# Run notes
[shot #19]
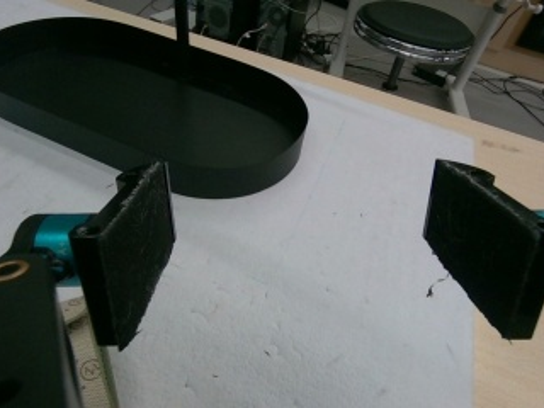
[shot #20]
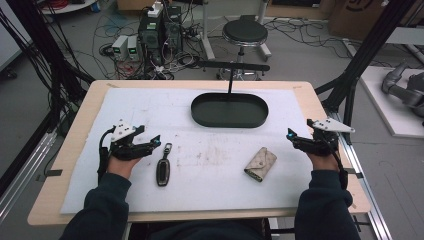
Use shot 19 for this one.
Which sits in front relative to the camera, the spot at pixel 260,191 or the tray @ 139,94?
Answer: The spot at pixel 260,191.
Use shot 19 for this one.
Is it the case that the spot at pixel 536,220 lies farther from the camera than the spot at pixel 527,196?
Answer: No.
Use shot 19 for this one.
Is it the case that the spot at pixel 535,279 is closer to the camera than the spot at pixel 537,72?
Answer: Yes.
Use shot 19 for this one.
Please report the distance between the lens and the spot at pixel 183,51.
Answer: About 350 mm.
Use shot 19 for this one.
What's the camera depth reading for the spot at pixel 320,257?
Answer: About 242 mm.
